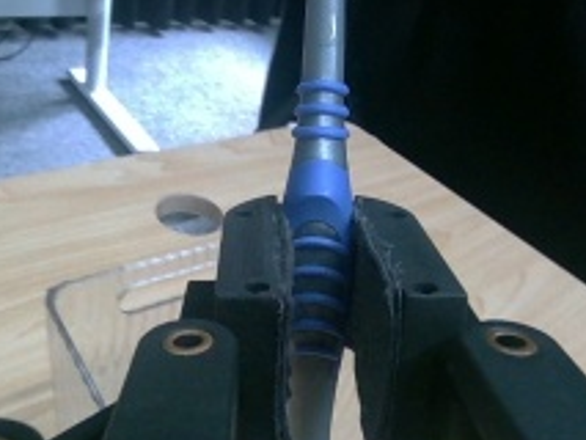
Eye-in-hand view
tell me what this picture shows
a dark two-jawed gripper is around a slim upright object over a light wooden tabletop, with a carpeted floor behind.
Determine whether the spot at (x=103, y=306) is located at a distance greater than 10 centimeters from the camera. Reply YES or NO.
YES
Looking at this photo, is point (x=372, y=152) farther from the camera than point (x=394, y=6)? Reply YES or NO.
NO
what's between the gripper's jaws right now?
a slim grey object with blue ridged bands is between the jaws.
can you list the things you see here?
gripper, ridged stick-like object, wooden table, clear plastic piece, carpet, white metal leg
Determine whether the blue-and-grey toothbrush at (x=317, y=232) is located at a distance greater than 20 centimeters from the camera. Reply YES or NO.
NO
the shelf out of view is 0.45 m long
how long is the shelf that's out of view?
the shelf is 0.45 m long.
